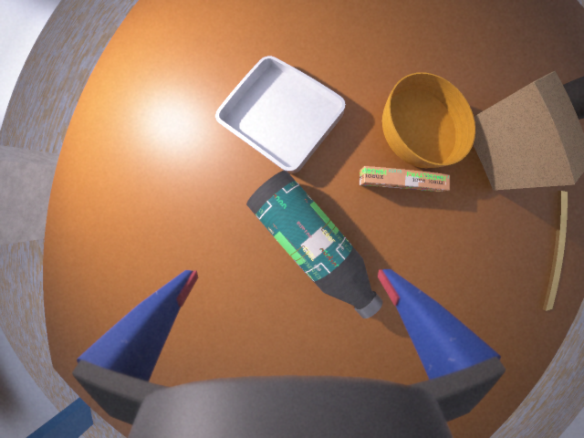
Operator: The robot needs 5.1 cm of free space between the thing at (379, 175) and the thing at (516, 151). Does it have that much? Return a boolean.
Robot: true
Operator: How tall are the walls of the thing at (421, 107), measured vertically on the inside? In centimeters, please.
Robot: 4.0
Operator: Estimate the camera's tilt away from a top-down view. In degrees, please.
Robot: 8
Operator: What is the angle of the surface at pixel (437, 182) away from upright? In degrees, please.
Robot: 90
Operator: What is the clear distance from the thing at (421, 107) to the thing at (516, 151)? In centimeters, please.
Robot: 1.1
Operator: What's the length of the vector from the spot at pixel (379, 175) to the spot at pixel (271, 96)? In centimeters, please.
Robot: 16.0
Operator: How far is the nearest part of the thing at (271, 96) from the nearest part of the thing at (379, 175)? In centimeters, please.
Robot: 5.5
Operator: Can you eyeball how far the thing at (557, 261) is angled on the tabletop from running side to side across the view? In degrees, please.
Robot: 89
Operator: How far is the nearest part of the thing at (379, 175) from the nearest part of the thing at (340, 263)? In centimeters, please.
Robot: 5.1
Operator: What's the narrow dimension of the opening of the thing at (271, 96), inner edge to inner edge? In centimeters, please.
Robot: 9.8
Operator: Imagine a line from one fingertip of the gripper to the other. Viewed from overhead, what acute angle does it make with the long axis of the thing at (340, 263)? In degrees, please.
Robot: 49
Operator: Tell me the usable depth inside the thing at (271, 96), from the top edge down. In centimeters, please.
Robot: 2.1
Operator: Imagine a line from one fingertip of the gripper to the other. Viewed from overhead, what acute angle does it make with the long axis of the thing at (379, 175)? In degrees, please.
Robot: 3
